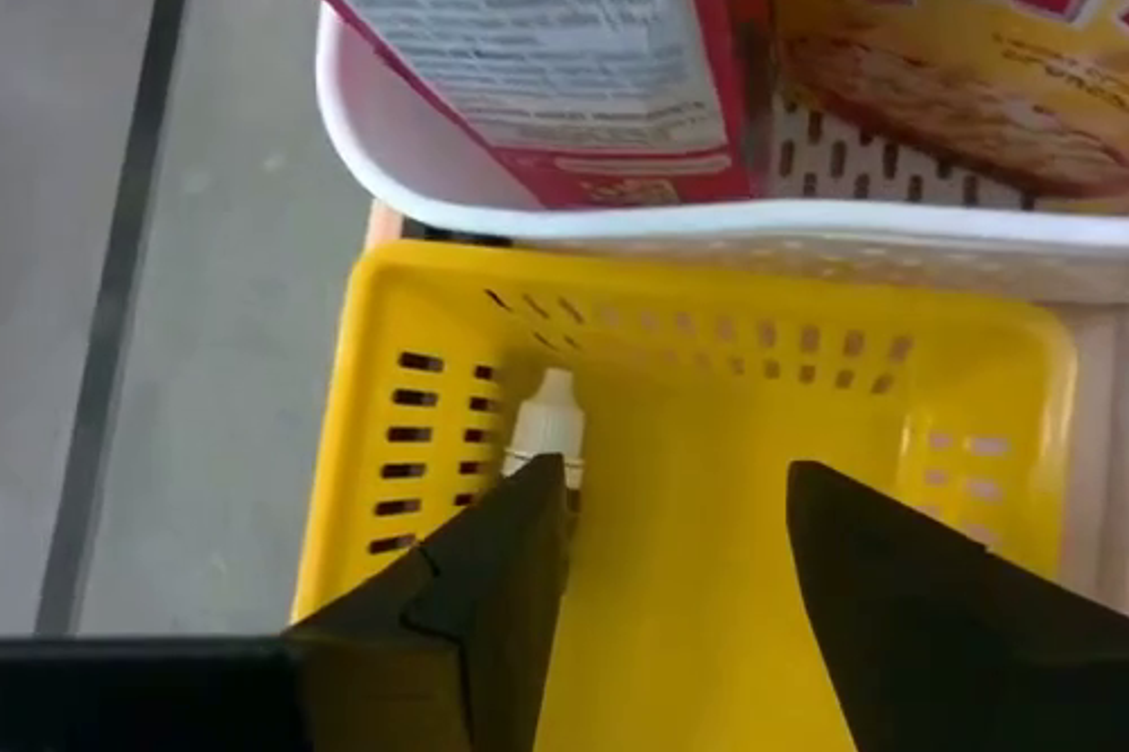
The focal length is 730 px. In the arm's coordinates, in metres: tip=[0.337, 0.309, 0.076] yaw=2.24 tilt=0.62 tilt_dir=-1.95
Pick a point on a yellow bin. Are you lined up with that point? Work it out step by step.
Yellow bin: at (698, 466)
Going straight down, the gripper lands at: (739, 487)
Gap right in the image ≈ -0.009 m
Gap up in the image ≈ 0.005 m
Image right, in the arm's axes = (cos(yaw), sin(yaw)) = (cos(2.24), sin(2.24)) = (-0.620, 0.784)
Image up, in the arm's axes = (-sin(yaw), cos(yaw)) = (-0.784, -0.620)
Move = gap right · image right + gap up · image up = -0.009 · (-0.620, 0.784) + 0.005 · (-0.784, -0.620) = (0.002, -0.010) m
Target = tip + move = (0.337, 0.309) + (0.002, -0.010) = (0.339, 0.299) m
Distance to move = √(0.002² + (-0.010)²) = 0.010 m
Lined up (within 0.02 m)? 0.010 < 0.02, so yes
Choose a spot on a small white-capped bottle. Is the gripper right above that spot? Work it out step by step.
Small white-capped bottle: at (545, 425)
Going straight down, the gripper lands at: (739, 487)
Gap right in the image ≈ -0.039 m
Gap up in the image ≈ 0.013 m
Image right, in the arm's axes = (cos(yaw), sin(yaw)) = (cos(2.24), sin(2.24)) = (-0.620, 0.784)
Image up, in the arm's axes = (-sin(yaw), cos(yaw)) = (-0.784, -0.620)
Move = gap right · image right + gap up · image up = -0.039 · (-0.620, 0.784) + 0.013 · (-0.784, -0.620) = (0.014, -0.039) m
Target = tip + move = (0.337, 0.309) + (0.014, -0.039) = (0.351, 0.270) m
Distance to move = √(0.014² + (-0.039)²) = 0.041 m
Lined up (within 0.02 m)? 0.041 ≥ 0.02, so no
